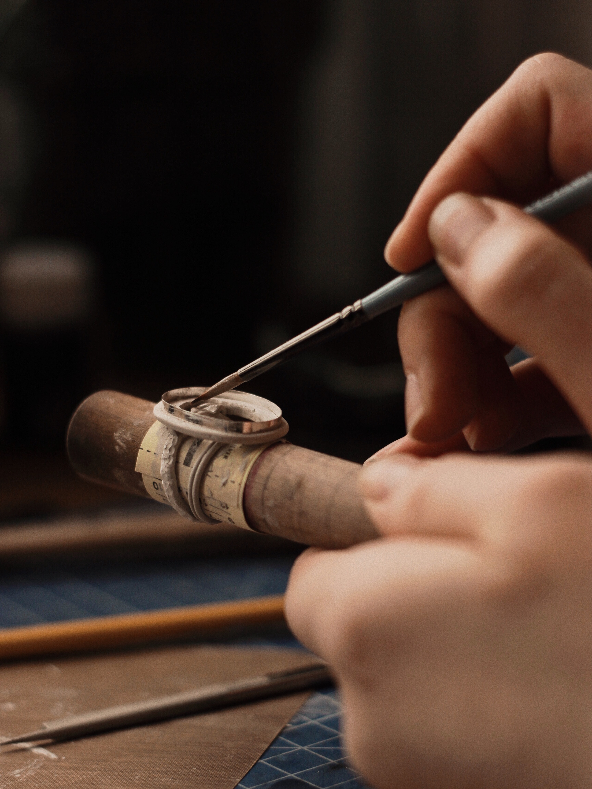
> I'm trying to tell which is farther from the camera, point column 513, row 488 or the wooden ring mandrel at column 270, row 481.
The wooden ring mandrel at column 270, row 481 sits farther back.
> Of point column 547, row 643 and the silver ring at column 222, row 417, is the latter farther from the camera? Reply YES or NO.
YES
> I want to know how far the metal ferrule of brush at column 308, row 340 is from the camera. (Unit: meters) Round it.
Approximately 0.25 meters.
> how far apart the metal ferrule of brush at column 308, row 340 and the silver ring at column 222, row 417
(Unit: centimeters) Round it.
Best guess: 3 centimeters.
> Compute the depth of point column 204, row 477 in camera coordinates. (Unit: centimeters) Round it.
Roughly 25 centimeters from the viewpoint.
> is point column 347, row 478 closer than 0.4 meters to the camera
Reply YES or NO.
YES
